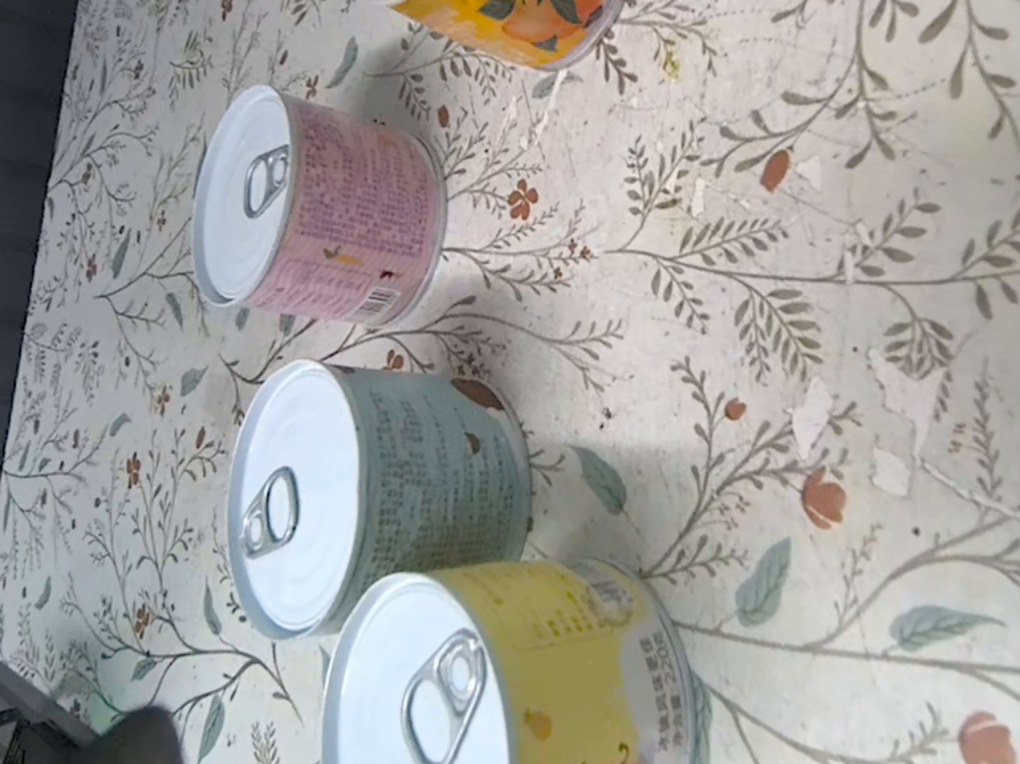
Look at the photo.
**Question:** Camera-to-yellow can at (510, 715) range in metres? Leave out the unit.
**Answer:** 0.189

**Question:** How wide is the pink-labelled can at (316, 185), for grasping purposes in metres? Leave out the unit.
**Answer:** 0.096

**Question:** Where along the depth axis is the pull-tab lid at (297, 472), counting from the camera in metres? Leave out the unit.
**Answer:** 0.265

